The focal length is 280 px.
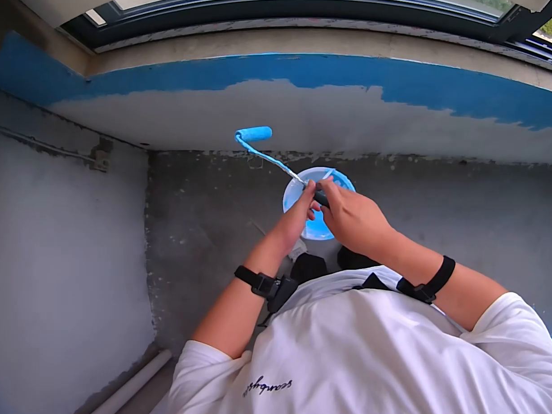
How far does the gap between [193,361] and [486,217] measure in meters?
1.620

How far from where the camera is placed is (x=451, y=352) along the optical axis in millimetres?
218

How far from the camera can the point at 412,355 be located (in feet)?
0.752

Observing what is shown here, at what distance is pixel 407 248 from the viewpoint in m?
0.381

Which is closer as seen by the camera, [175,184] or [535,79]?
[535,79]

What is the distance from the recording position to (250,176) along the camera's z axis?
144.1cm

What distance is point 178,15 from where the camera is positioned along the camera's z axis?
447 mm

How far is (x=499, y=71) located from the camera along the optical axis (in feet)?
1.345

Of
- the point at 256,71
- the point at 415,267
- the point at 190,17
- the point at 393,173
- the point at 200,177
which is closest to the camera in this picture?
the point at 415,267

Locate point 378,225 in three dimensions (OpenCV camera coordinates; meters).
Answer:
(0.157, 0.031, 0.411)

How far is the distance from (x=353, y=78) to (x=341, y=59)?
0.092 metres

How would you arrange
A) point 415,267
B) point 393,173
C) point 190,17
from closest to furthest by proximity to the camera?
point 415,267
point 190,17
point 393,173

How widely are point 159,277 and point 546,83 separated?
198.8 centimetres

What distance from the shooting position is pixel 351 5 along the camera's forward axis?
0.404 m

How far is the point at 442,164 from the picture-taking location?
4.513 feet

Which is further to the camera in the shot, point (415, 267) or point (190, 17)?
point (190, 17)

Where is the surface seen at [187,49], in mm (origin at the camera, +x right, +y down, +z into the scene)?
(-203, -319, 499)

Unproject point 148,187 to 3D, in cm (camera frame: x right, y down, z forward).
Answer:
(-80.0, -9.8, 159.7)

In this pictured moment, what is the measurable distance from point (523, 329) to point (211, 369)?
16.13 inches

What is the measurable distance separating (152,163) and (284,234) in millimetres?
1407

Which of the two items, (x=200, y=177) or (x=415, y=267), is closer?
(x=415, y=267)

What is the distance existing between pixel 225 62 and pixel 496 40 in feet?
1.971

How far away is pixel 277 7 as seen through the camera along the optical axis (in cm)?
42.5
